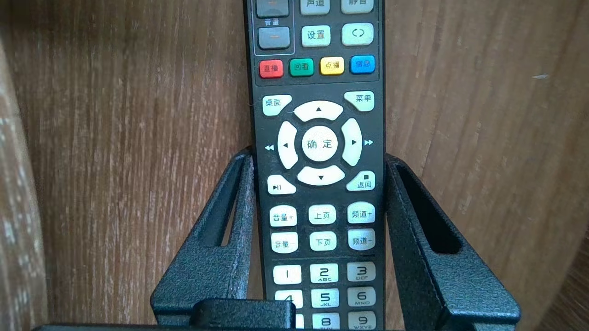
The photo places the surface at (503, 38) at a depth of 13.5 centimetres.
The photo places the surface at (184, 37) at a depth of 13.3 centimetres.
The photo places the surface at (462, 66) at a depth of 13.7 centimetres.
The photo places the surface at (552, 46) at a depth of 13.5 centimetres.
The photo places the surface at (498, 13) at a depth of 13.4 centimetres.
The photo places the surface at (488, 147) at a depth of 14.6 centimetres.
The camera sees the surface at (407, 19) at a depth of 13.2 centimetres.
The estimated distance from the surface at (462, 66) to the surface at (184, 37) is 12.8 centimetres.
